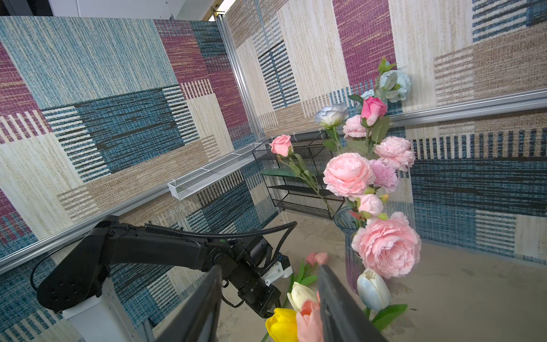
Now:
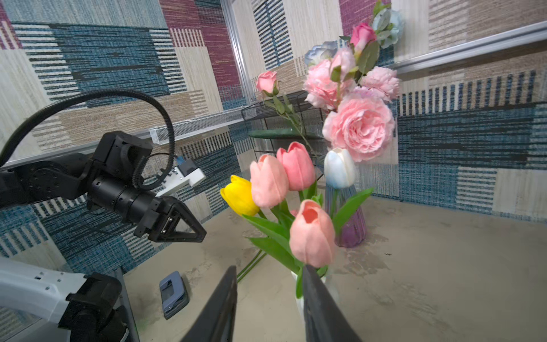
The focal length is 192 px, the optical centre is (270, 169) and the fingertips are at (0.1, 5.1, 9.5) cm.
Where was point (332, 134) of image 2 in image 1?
[362, 252]
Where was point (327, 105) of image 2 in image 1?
[348, 197]
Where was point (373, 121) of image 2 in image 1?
[403, 247]
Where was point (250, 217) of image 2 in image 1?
out of view
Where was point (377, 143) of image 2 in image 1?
[407, 265]
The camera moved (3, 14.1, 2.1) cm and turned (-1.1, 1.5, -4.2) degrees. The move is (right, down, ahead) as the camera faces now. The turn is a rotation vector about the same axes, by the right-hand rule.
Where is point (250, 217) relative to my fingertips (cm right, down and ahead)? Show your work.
In image 1: out of view, so can't triangulate
Depth by eye ≈ 19.8 cm
Right of the camera ≈ -2.1 cm
Down from the camera ≈ 4.6 cm
From the fingertips = (right, down, depth) − fingertips = (-2.1, 4.6, 19.8) − (0.1, 5.1, 9.5) = (-2.2, -0.5, 10.3) cm
Between the fingers? no
